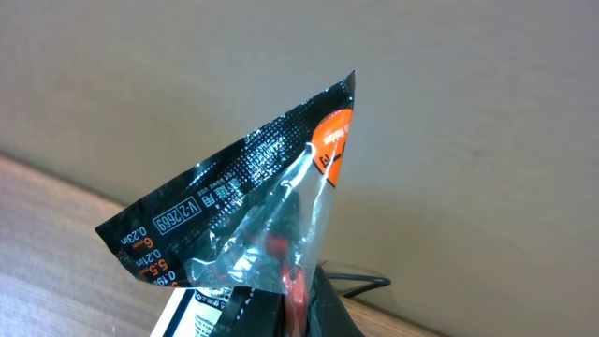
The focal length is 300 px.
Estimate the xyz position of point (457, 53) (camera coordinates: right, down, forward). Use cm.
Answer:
(8.6, -6.1, 16.2)

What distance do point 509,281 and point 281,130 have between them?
0.911 ft

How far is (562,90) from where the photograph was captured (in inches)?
6.28

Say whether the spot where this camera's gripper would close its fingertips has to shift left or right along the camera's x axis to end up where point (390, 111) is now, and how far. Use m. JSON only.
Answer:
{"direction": "right", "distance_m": 0.060}

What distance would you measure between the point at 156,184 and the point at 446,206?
270mm

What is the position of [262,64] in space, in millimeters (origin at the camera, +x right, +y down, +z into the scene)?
(-22, -67, 198)

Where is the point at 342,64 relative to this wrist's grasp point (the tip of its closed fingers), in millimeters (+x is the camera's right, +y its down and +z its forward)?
(28, -97, 88)

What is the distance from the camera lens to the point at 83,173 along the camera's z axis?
33.3 centimetres

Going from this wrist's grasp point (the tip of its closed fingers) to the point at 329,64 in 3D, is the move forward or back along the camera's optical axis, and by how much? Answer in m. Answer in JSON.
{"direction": "forward", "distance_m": 0.090}

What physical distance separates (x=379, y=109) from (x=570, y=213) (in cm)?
14.9

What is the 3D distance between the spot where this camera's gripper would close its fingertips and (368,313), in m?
0.268

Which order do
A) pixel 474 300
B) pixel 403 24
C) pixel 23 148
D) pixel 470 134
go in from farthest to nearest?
pixel 23 148 → pixel 474 300 → pixel 470 134 → pixel 403 24

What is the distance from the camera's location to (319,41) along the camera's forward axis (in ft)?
0.585

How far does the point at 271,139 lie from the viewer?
0.082 meters

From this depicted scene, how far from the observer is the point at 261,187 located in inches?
3.25

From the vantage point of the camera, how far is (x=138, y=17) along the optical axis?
20.0cm

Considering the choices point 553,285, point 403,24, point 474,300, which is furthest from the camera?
point 474,300

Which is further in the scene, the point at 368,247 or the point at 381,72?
the point at 368,247

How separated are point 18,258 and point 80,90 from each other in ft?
0.531

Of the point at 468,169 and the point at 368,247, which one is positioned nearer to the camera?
the point at 468,169

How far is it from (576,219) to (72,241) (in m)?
0.419

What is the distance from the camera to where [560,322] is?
0.271 metres

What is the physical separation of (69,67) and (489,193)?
336 mm

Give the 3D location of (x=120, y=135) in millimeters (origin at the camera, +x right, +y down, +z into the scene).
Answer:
(-163, -30, 279)

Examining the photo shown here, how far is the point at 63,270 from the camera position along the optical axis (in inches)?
10.72

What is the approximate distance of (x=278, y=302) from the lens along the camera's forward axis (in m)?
0.070

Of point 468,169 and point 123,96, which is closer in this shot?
point 468,169
